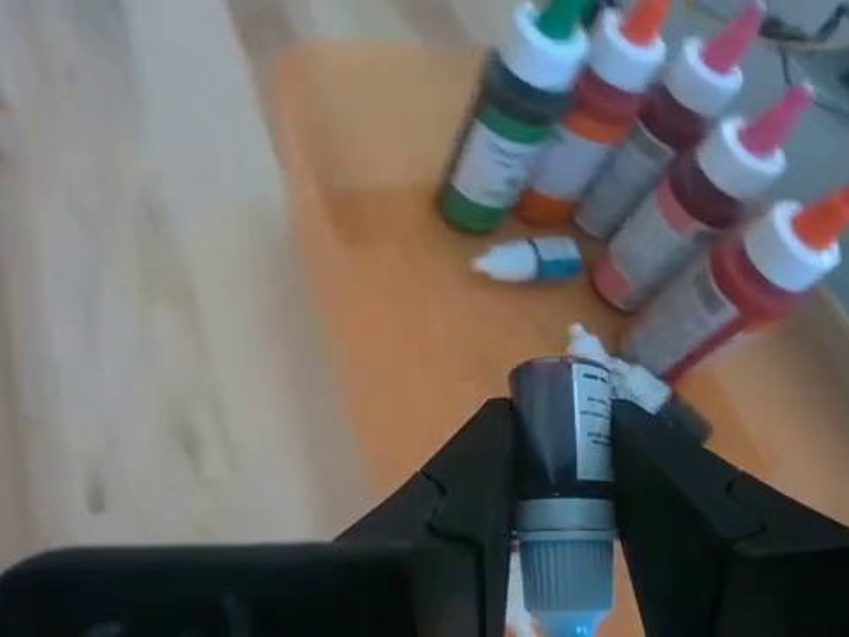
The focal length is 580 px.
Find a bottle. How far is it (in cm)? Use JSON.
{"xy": [740, 289], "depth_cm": 19.7}
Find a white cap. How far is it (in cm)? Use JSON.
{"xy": [543, 61], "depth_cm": 19.1}
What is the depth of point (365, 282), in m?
0.233
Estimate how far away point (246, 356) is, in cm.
20.2
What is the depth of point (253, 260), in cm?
22.1
